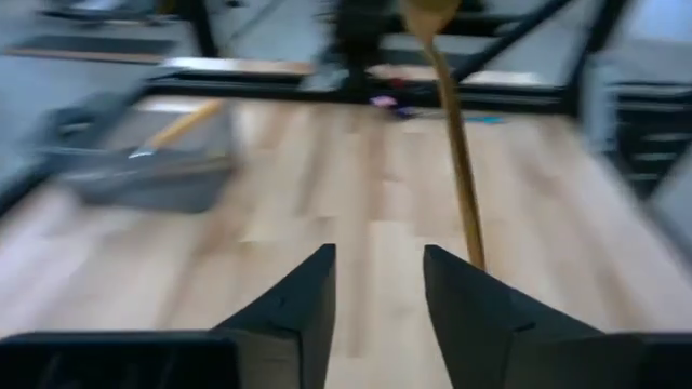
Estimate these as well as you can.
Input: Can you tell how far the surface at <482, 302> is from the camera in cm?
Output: 6.9cm
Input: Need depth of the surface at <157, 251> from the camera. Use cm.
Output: 35.4cm
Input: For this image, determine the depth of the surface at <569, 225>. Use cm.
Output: 39.2cm
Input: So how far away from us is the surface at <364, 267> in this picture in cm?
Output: 34.3cm
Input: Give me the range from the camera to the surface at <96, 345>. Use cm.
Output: 3.4cm
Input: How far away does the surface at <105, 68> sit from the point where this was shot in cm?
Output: 282.2cm
